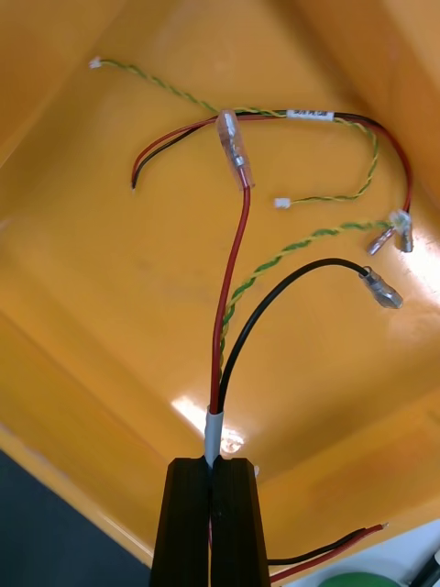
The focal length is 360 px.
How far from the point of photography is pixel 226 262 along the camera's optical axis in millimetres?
228

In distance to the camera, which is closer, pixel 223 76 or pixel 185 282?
pixel 223 76

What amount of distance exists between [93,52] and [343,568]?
44.1cm

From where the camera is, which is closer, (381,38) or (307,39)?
(381,38)

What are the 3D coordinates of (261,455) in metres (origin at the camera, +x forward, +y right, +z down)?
(0.284, 0.039, 0.128)

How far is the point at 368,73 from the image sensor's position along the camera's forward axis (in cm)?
16.6

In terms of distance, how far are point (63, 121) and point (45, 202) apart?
5.0 centimetres

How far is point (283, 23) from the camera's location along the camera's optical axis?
0.179 metres

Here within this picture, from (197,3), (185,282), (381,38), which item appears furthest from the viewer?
(185,282)

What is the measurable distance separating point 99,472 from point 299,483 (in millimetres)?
149

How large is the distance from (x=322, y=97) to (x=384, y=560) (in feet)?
1.225

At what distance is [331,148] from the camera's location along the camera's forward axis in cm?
19.7

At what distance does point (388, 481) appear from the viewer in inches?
9.02

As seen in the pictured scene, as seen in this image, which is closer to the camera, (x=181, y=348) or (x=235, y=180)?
(x=235, y=180)

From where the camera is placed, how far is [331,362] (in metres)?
0.246

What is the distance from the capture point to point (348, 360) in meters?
0.245

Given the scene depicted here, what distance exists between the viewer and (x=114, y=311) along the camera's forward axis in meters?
0.251

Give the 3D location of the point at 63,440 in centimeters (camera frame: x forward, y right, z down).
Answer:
(24.4, -10.1, 10.0)

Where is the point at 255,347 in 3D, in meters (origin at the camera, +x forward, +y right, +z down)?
(0.249, 0.030, 0.037)

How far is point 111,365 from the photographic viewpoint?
26.9 cm

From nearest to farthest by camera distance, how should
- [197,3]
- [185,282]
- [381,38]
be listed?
[381,38] → [197,3] → [185,282]

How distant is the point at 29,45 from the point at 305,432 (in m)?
0.286

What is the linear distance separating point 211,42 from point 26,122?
114 mm
